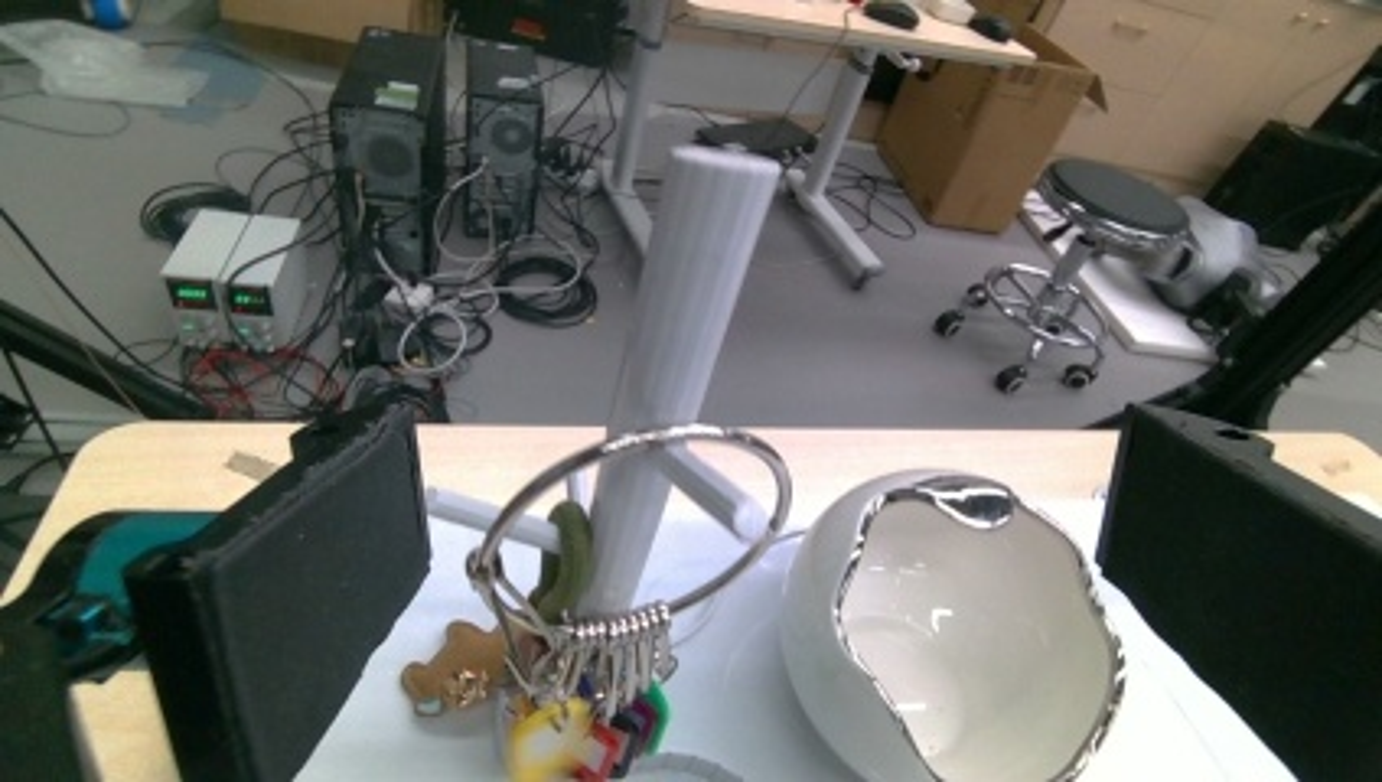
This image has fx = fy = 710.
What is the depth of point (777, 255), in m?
1.901
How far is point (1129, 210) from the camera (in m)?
1.475
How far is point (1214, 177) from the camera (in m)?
2.923
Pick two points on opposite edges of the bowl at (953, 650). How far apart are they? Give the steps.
Actual span ≈ 13.7 cm
Opposite edges: (780, 627), (1109, 627)
Apparent span = 1109 − 780 = 329 px
